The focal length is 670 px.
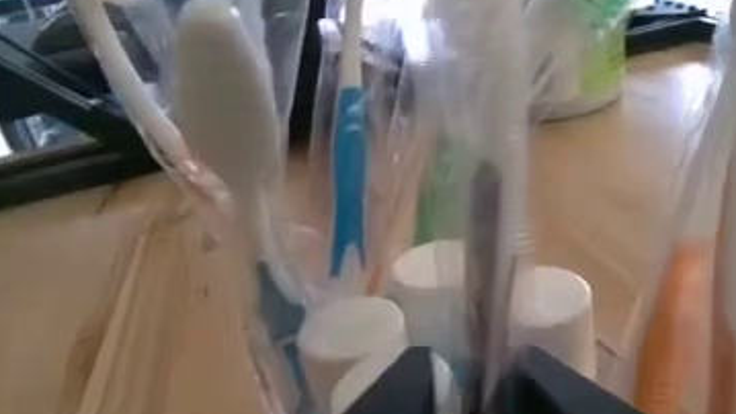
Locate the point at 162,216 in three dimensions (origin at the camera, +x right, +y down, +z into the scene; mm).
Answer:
(-142, 7, 476)

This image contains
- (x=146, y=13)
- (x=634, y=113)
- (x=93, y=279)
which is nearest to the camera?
(x=146, y=13)

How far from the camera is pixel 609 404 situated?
0.078 meters

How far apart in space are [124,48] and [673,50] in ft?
1.747

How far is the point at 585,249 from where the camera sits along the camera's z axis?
12.61 inches

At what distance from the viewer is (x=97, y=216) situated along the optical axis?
19.76 inches

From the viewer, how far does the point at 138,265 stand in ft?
1.362

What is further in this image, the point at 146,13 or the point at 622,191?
the point at 622,191

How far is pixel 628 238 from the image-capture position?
322 millimetres

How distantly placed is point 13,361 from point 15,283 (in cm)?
10.1

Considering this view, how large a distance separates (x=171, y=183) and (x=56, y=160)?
0.415ft

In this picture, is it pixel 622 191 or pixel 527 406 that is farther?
pixel 622 191

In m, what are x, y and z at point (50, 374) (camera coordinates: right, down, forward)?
(-0.152, 0.081, 0.323)

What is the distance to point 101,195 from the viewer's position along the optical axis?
542 millimetres

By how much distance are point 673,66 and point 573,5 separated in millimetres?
478

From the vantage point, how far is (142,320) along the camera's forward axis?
1.153ft

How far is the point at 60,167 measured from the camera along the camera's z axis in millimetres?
569
